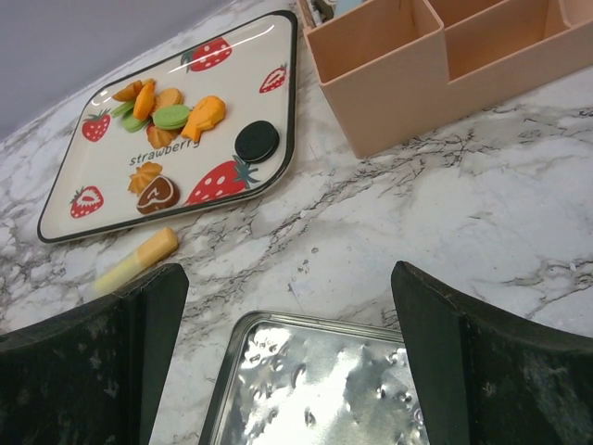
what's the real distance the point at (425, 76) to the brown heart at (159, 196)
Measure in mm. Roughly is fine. 279
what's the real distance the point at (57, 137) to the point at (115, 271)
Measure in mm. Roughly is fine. 355
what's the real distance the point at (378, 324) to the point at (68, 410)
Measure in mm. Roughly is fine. 201
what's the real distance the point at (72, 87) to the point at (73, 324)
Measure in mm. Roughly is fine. 696
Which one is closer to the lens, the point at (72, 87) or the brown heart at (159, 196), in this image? brown heart at (159, 196)
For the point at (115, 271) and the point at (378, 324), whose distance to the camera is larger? point at (115, 271)
